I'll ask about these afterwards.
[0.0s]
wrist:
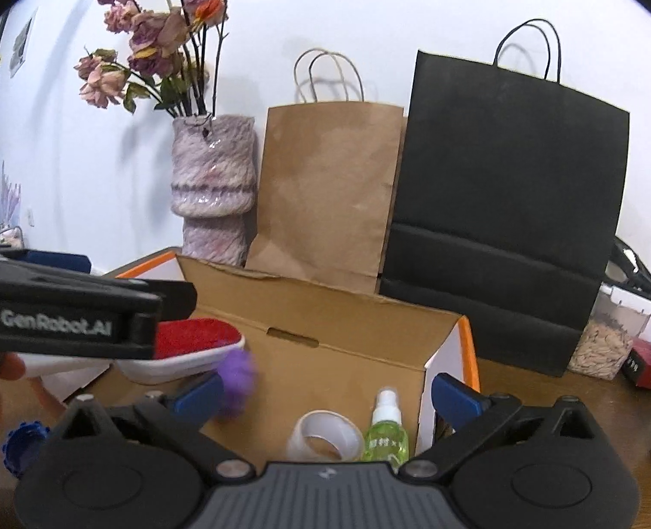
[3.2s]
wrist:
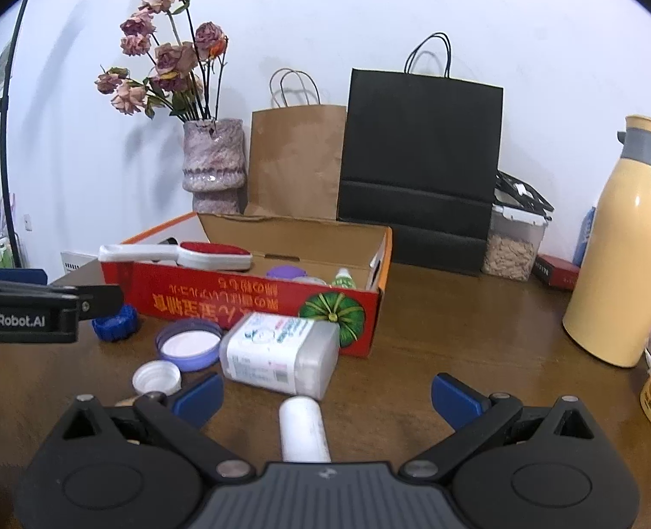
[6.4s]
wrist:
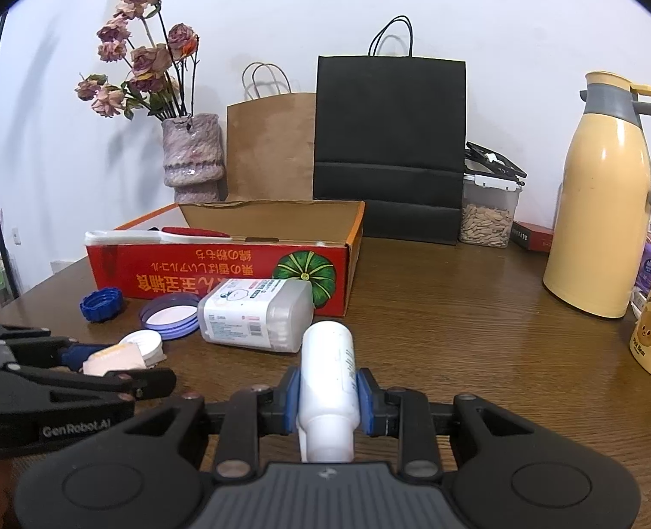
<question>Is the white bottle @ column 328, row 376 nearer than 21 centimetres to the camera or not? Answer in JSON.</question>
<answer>{"estimate": true}</answer>
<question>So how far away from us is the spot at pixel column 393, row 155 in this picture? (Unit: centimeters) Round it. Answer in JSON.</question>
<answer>{"estimate_cm": 50}</answer>
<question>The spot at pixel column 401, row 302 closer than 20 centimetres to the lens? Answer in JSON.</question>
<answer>{"estimate": false}</answer>
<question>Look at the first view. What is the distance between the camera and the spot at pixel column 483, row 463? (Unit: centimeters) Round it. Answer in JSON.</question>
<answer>{"estimate_cm": 5}</answer>
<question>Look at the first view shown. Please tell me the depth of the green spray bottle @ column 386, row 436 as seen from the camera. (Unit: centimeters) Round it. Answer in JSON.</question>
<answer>{"estimate_cm": 18}</answer>
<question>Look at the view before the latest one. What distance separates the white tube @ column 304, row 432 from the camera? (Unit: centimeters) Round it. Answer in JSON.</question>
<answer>{"estimate_cm": 17}</answer>
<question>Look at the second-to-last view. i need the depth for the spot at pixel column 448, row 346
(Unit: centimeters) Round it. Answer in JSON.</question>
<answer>{"estimate_cm": 31}</answer>
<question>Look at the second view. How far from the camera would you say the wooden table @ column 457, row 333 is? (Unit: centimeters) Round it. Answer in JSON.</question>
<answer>{"estimate_cm": 33}</answer>
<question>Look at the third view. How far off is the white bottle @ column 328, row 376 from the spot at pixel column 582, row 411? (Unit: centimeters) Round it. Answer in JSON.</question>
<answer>{"estimate_cm": 21}</answer>
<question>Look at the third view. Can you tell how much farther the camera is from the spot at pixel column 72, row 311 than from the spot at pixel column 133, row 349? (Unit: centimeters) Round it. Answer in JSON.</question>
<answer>{"estimate_cm": 14}</answer>
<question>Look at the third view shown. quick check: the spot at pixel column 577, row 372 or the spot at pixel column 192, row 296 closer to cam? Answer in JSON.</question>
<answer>{"estimate": "spot at pixel column 577, row 372"}</answer>
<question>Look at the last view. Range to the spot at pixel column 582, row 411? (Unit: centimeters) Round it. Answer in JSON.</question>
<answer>{"estimate_cm": 16}</answer>
